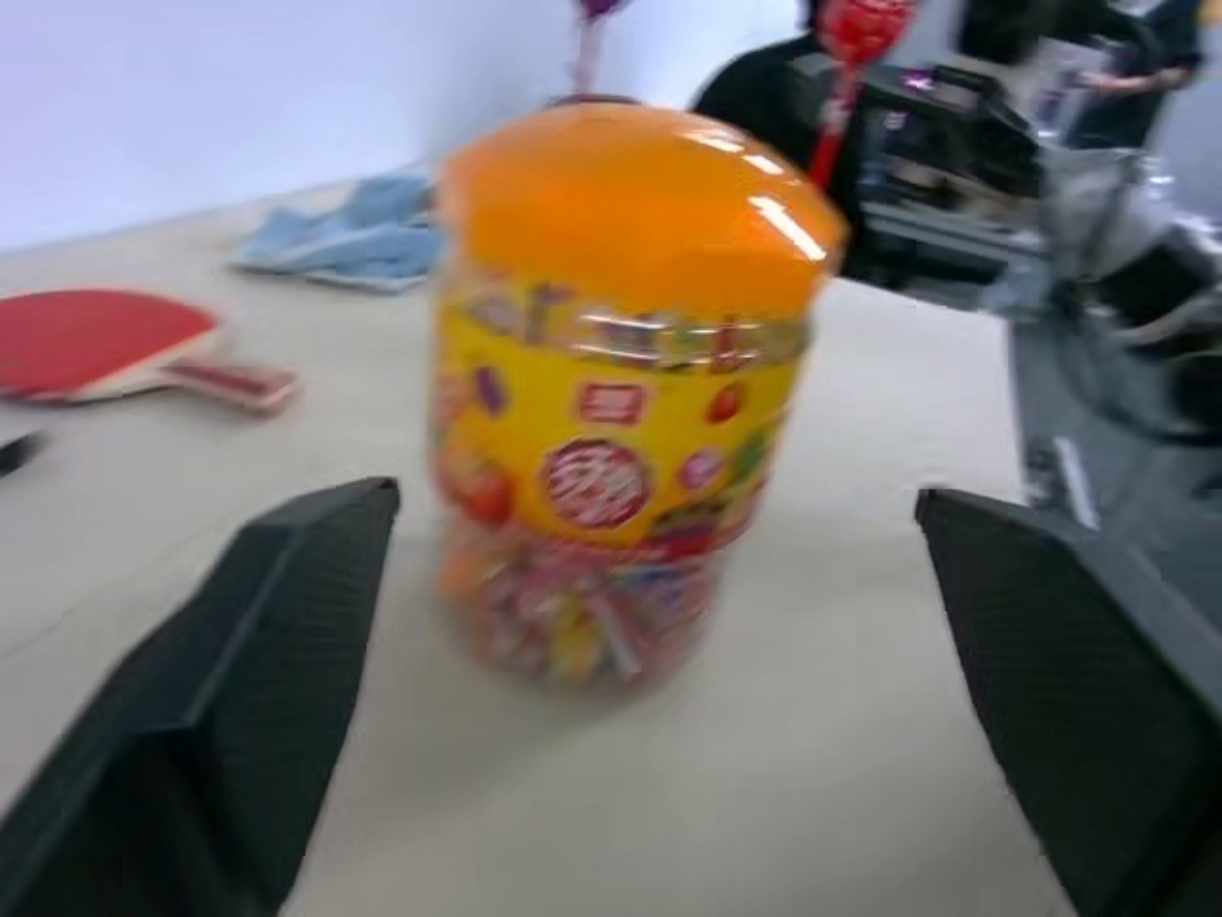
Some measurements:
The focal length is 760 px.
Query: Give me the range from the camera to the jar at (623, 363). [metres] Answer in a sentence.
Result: From the lens, the jar at (623, 363) is about 0.21 metres away.
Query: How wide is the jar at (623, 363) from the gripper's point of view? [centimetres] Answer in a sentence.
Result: Measured across, the jar at (623, 363) comes to 12 centimetres.
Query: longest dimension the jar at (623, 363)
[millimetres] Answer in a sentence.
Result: The overall length of the jar at (623, 363) works out to 203 millimetres.
